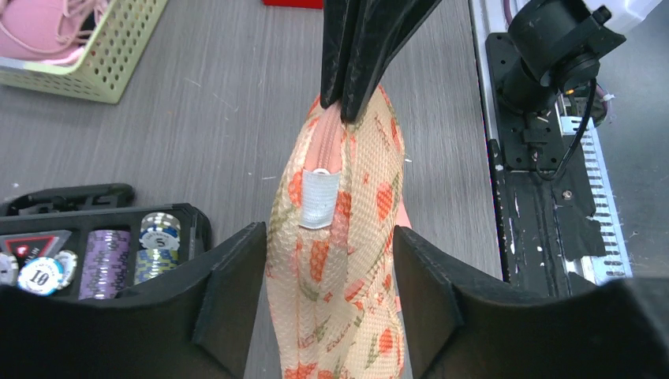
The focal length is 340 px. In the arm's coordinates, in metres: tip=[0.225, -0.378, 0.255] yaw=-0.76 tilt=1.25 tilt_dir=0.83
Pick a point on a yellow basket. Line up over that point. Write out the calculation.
Yellow basket: pixel (94, 80)
Spot straight below the gripper: (328, 232)
Error right in the image ≈ -0.304 m
Error up in the image ≈ 0.239 m
Image right, in the arm's axes = (cos(yaw), sin(yaw)) = (cos(-0.76), sin(-0.76)) = (0.725, -0.689)
Image up, in the arm's axes = (-sin(yaw), cos(yaw)) = (0.689, 0.725)
Move = error right × image right + error up × image up = -0.304 × (0.725, -0.689) + 0.239 × (0.689, 0.725) = (-0.056, 0.383) m
Target = tip + move = (0.225, -0.378) + (-0.056, 0.383) = (0.169, 0.005) m
Length of the move = √((-0.056)² + 0.383²) = 0.387 m
Lined up to begin with (within 0.02 m)? 0.387 ≥ 0.02, so no
